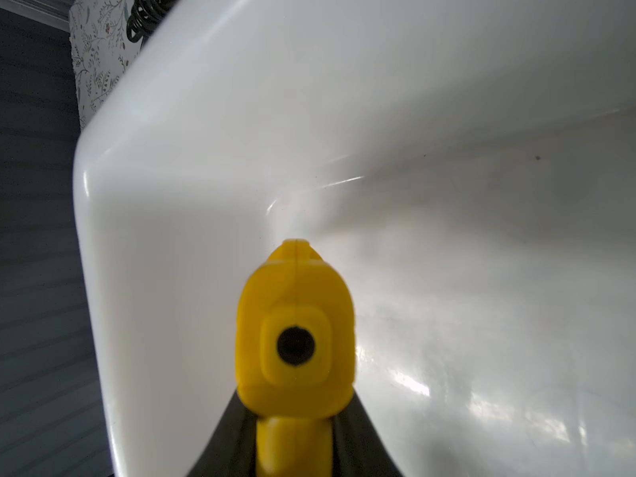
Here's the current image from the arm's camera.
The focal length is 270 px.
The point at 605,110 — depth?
10.9 cm from the camera.
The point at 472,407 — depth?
14.8 cm from the camera.
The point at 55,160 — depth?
50.9 cm from the camera.
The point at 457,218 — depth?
14.1 cm from the camera.
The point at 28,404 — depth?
48.3 cm from the camera.
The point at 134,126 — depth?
11.7 cm from the camera.
